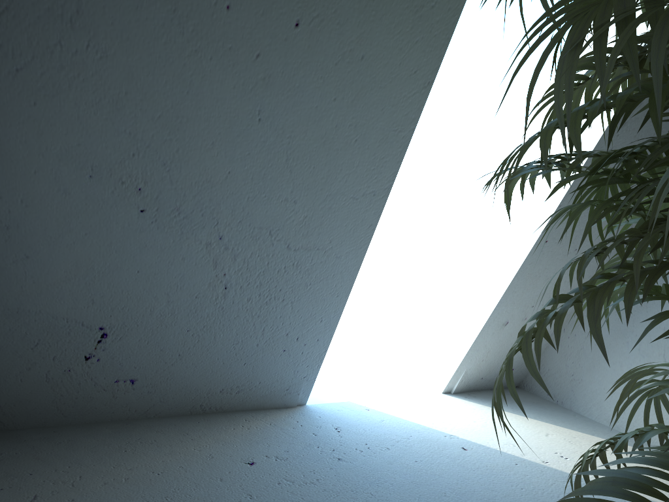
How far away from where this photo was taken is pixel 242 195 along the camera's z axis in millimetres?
1618

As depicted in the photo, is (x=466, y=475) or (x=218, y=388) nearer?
(x=466, y=475)

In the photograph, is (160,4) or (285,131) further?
(285,131)

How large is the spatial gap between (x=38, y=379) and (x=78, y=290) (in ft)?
1.38

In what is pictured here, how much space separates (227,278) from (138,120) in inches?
23.6

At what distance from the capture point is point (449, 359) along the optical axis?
2615mm

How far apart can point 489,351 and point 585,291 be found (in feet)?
6.32

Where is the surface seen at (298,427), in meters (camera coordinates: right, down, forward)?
(-0.13, 0.66, 2.17)

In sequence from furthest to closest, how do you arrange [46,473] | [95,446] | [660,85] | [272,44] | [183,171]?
[95,446]
[46,473]
[183,171]
[272,44]
[660,85]

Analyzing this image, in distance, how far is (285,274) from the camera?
1.87 meters

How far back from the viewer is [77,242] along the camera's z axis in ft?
5.15

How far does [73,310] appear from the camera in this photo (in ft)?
5.66

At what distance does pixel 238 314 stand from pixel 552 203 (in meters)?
1.16

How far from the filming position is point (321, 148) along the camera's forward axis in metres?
1.59

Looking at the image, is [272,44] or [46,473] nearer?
[272,44]

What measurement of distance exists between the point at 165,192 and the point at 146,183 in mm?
56

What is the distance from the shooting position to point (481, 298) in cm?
241

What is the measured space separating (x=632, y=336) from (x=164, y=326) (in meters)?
1.75

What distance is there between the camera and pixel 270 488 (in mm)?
1673

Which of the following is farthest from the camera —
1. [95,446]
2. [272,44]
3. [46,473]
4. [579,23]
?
[95,446]

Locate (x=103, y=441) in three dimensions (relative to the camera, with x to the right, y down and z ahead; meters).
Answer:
(-0.78, 0.64, 1.95)

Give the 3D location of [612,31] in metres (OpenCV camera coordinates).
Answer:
(0.87, -0.69, 1.82)

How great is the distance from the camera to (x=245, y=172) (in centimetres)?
157
